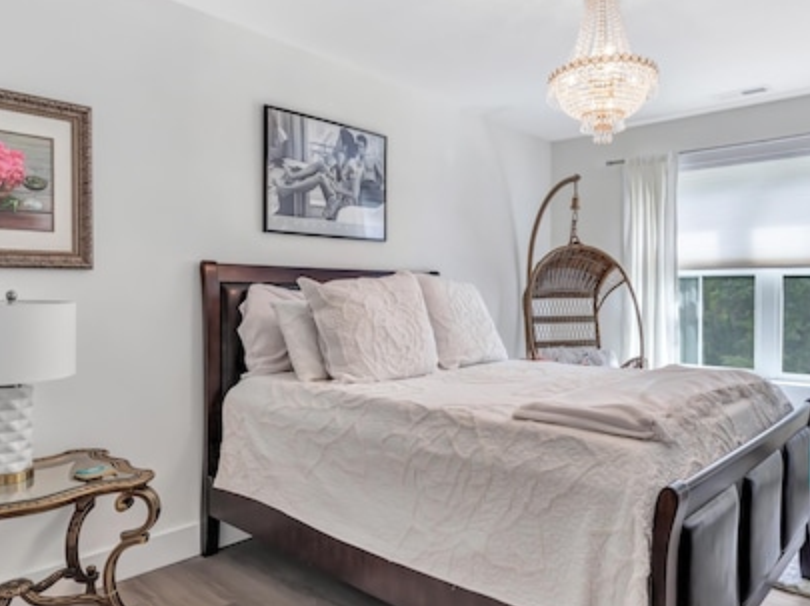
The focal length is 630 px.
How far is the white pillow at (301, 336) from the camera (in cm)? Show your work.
Edges: (289, 300), (312, 381)
Real size ~ 35.9 cm
Size in pixels = sqrt((312 - 289)**2 + (381 - 300)**2) = 84 px
Distance = focal length * real size / size in pixels = 630 * 35.9 / 84 = 269.2 cm
